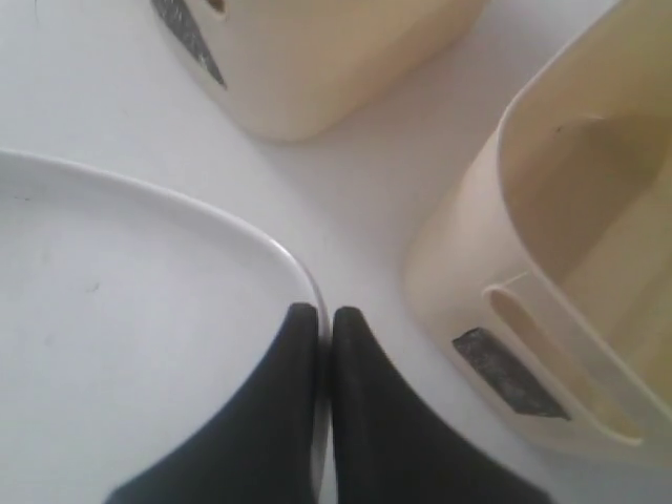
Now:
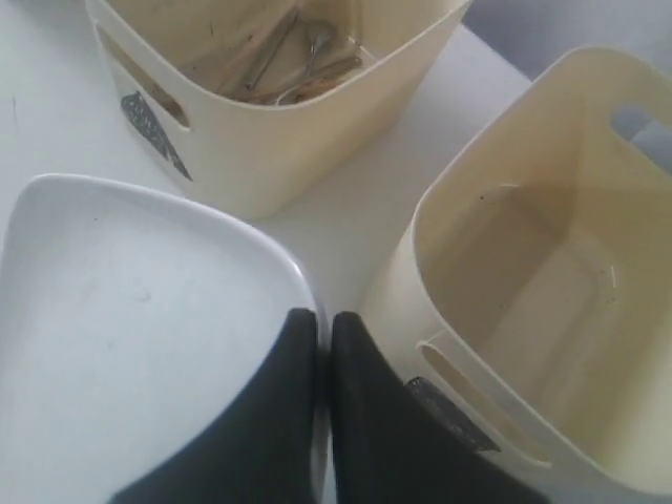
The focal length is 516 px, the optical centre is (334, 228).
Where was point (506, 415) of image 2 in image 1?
[592, 378]
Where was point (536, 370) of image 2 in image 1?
[606, 329]
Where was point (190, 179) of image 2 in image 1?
[225, 86]
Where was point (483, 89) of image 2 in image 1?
[567, 6]
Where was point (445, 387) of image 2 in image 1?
[513, 340]
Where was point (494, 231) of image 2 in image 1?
[568, 170]
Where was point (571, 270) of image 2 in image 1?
[656, 220]
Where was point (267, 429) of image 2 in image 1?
on the gripper
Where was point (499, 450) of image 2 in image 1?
[568, 419]
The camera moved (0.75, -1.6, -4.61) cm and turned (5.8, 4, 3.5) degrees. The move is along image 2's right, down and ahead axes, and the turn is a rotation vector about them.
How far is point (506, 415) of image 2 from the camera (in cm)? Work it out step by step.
In image 1: (592, 378)
Lens distortion: small
Without the rotation = (592, 378) rotated by (-5.8, -4, -3.5) degrees = (566, 415)
Shift in x = 566 - 506 = 60 px
Pixels from centre = 566 - 334 = 232 px
Depth = (focal length · move right - pixels from centre · move ahead) / shift = (516 · 0.75 - 232 · (-4.61)) / 60 = (387 - (-1069.52)) / 60 = 1456.52 / 60 = 24.3 cm
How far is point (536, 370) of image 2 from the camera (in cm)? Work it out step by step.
In image 1: (606, 329)
Lens distortion: small
Without the rotation = (606, 329) rotated by (-5.8, -4, -3.5) degrees = (574, 364)
Shift in x = 574 - 536 = 38 px
Pixels from centre = 574 - 334 = 240 px
Depth = (focal length · move right - pixels from centre · move ahead) / shift = (516 · 0.75 - 240 · (-4.61)) / 38 = (387 - (-1106.4)) / 38 = 1493.4 / 38 = 39.3 cm
